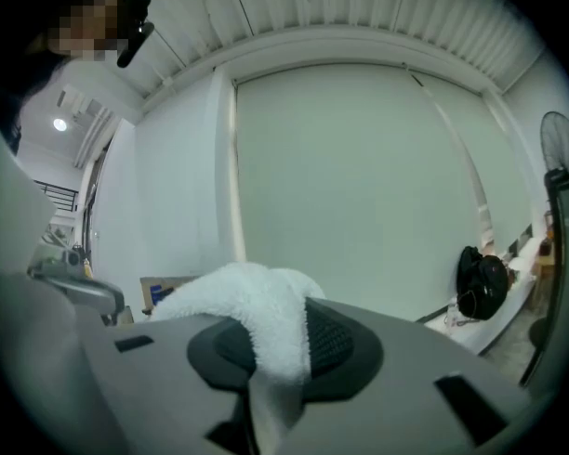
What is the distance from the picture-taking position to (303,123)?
73.2 cm

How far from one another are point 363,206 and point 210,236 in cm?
71.4

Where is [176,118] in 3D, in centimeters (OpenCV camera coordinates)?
(-83.6, -84.1, 75.5)

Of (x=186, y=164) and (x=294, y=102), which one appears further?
(x=294, y=102)

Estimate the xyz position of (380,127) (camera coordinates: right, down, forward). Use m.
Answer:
(0.594, -0.624, 0.656)

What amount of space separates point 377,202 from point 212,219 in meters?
0.777

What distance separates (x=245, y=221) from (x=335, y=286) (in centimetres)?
54.2

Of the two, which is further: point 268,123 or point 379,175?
point 268,123

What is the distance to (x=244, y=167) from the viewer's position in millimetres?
745

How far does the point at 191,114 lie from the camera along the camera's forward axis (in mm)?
719

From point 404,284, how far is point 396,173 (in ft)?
1.976

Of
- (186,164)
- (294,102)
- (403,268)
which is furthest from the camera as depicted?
(294,102)

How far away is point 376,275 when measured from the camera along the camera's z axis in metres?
0.592

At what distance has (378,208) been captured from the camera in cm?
62.2

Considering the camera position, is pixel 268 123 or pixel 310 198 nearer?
pixel 310 198

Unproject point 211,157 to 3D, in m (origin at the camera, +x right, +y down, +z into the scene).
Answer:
(-0.344, -0.330, 0.579)

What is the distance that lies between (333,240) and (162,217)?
3.009 ft

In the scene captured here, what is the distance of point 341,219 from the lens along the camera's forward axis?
643 mm

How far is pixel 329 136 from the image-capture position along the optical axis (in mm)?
698

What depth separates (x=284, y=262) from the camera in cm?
65.1

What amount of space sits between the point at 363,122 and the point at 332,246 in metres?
0.790

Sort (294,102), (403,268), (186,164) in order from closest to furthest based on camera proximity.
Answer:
(403,268) → (186,164) → (294,102)

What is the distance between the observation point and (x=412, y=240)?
577mm
